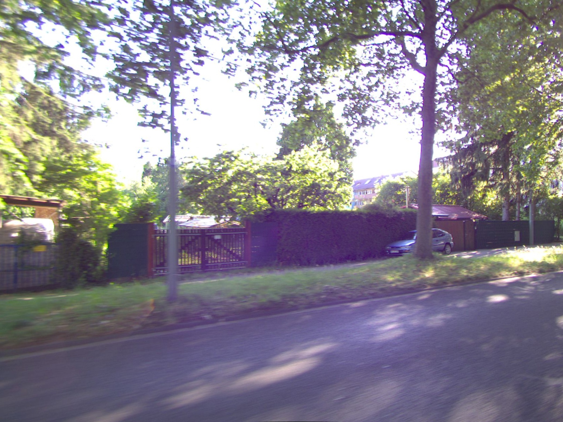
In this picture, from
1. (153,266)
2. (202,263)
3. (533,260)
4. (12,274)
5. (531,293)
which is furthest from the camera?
(202,263)

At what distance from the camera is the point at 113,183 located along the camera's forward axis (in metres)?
13.5

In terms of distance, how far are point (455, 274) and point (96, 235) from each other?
437 inches

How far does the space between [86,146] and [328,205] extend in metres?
11.6

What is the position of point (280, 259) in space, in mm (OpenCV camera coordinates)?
(-25, 2152, 15945)

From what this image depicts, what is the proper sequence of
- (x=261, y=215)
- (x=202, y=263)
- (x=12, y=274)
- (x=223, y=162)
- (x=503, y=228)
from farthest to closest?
(x=503, y=228) > (x=223, y=162) > (x=261, y=215) > (x=202, y=263) > (x=12, y=274)

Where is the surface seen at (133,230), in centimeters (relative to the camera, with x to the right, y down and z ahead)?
(-529, 67, 1273)

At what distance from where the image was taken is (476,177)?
2893 cm

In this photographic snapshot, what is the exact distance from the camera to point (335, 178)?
18448 mm

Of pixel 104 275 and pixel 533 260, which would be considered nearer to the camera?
pixel 533 260

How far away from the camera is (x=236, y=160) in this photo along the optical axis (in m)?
17.1

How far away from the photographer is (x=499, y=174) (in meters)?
26.6

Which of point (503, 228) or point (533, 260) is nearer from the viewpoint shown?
point (533, 260)

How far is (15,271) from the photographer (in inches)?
431

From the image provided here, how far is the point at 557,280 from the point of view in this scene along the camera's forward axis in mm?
7347

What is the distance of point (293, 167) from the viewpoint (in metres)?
16.8

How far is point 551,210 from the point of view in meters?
25.7

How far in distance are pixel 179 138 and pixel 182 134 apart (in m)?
0.20

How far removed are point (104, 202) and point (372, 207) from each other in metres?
12.1

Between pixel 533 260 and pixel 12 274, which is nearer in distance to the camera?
pixel 533 260

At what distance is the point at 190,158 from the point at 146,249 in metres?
6.68

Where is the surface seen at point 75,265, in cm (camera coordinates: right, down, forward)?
(-666, 170, 1159)

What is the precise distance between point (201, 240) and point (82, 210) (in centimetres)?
412
